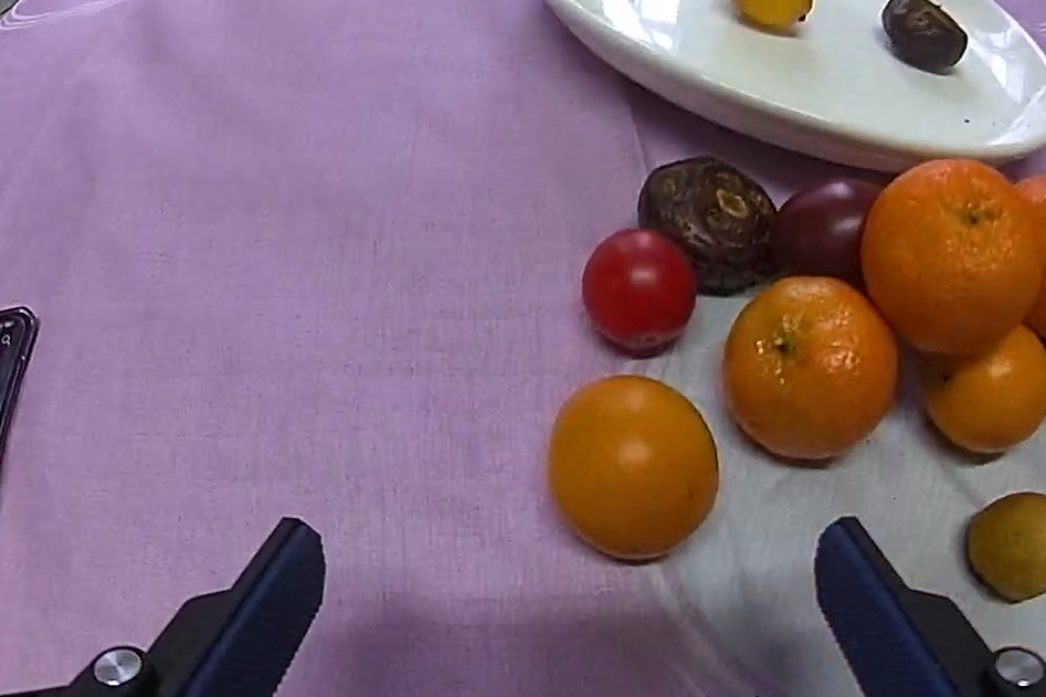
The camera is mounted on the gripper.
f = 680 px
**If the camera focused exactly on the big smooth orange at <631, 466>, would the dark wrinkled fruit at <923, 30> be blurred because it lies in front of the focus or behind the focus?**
behind the focus

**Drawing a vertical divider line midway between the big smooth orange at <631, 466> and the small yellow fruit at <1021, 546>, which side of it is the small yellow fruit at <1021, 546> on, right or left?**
right

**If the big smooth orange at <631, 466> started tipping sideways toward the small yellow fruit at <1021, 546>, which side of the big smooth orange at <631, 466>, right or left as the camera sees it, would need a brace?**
right

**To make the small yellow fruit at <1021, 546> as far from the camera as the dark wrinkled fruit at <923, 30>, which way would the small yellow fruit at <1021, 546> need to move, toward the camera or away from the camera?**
away from the camera

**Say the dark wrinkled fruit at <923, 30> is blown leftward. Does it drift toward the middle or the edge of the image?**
the middle

